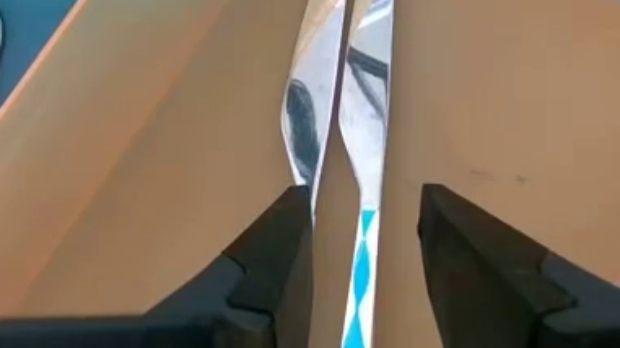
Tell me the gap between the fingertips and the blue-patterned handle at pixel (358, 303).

8 centimeters

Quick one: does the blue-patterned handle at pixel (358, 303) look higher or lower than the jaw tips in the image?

lower

